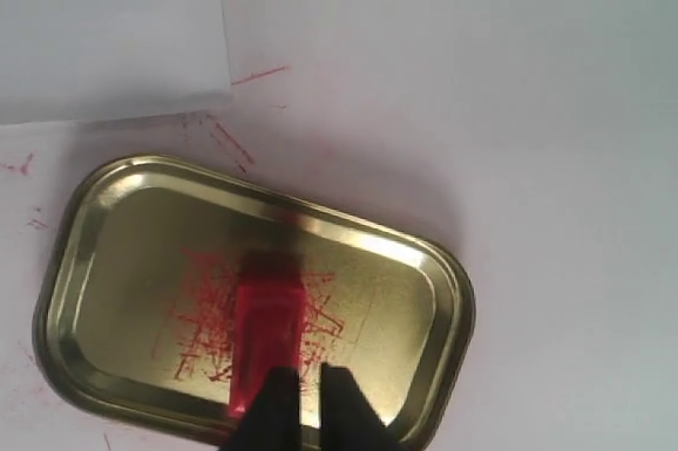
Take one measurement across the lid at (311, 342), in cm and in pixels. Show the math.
Real span: about 13.6 cm
Edge pixels: (50, 259), (452, 387)
Span in pixels = sqrt((452 - 50)^2 + (387 - 259)^2) = 422 px
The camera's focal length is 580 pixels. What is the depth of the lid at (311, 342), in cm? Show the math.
Distance = focal length * real span / span in pixels = 580 * 13.6 / 422 = 18.7 cm
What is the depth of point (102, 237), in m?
0.18
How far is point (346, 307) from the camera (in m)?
0.19
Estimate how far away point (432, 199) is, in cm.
19.2
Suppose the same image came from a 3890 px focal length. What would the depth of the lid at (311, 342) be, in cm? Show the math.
Distance = focal length * real span / span in pixels = 3890 * 13.6 / 422 = 125.4 cm
